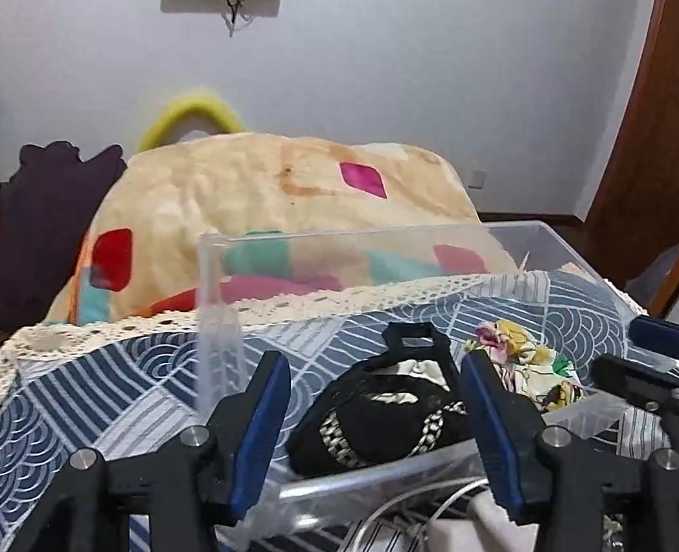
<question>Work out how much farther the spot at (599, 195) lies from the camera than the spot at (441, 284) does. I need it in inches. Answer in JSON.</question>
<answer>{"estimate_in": 64.5}</answer>
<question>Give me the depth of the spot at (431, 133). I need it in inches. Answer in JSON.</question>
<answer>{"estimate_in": 62.5}</answer>
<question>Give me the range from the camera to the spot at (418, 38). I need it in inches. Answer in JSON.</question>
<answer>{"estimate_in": 51.6}</answer>
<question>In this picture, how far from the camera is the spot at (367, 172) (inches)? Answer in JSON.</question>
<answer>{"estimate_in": 29.0}</answer>
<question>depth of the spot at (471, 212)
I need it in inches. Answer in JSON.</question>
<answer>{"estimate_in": 31.1}</answer>
